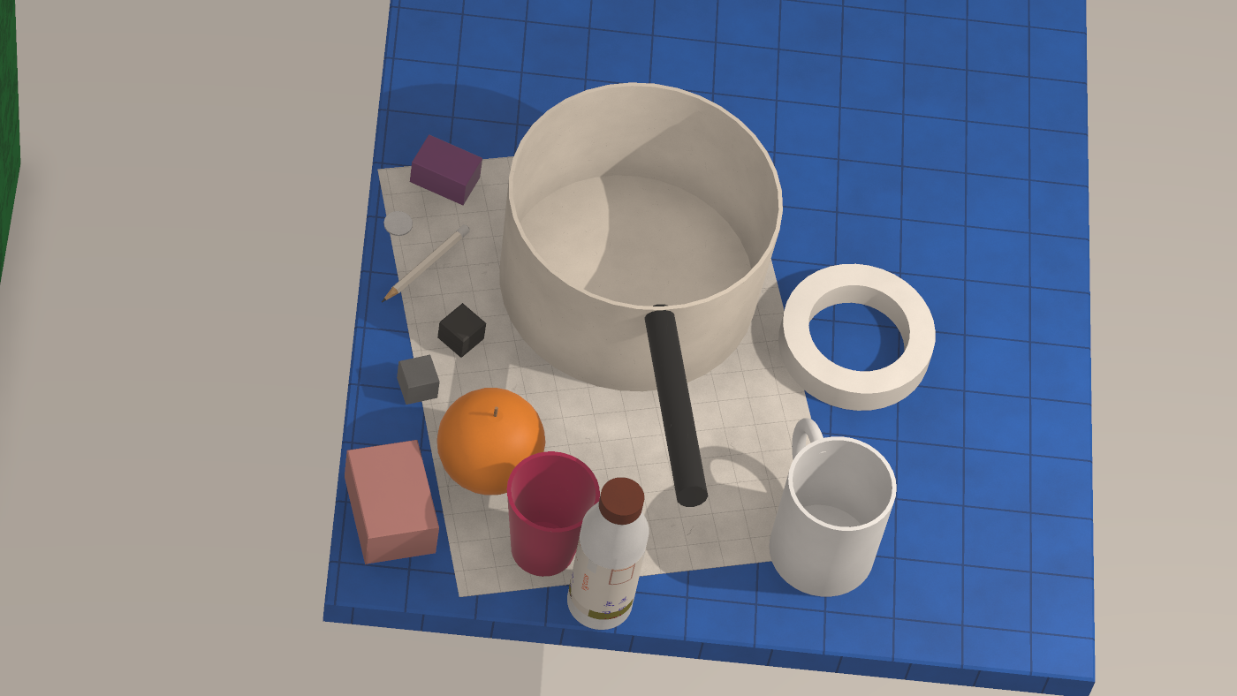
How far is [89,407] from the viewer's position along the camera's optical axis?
3.673m

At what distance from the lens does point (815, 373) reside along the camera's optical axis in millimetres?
2863

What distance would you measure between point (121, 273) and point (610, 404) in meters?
1.023

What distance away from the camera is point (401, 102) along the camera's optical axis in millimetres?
2984

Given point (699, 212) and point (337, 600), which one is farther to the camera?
point (699, 212)

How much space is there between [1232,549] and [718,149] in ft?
3.372

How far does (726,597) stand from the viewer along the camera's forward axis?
2.782 m

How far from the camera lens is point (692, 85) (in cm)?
302.3

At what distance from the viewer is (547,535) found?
8.882ft

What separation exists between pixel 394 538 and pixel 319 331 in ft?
3.359

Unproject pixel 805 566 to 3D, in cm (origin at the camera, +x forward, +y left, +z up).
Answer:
(276.3, -13.2, -15.5)

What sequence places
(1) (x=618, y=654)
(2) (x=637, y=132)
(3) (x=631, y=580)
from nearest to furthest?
(3) (x=631, y=580), (2) (x=637, y=132), (1) (x=618, y=654)

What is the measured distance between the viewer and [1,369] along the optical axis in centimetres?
368.4

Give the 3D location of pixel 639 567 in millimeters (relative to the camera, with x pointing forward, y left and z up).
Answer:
(2703, -14, -152)

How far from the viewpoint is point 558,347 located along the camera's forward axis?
2.844m

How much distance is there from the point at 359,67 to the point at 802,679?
0.796 meters

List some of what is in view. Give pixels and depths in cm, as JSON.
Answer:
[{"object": "coin", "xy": [398, 223], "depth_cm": 292.0}, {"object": "pot", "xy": [640, 245], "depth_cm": 293.1}]

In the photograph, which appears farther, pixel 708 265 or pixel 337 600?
pixel 708 265
